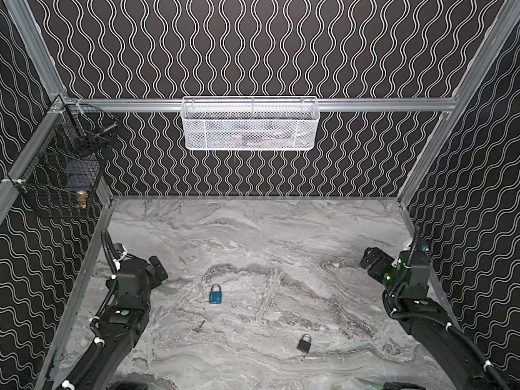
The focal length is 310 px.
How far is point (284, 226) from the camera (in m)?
1.14
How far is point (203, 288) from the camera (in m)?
0.98
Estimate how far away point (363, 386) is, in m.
0.80
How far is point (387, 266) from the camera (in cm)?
77.9
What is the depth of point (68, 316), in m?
0.97
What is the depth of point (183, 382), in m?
0.81
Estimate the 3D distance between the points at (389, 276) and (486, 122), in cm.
51.7
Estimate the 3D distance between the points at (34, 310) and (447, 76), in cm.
132.3
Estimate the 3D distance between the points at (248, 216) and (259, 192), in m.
0.14
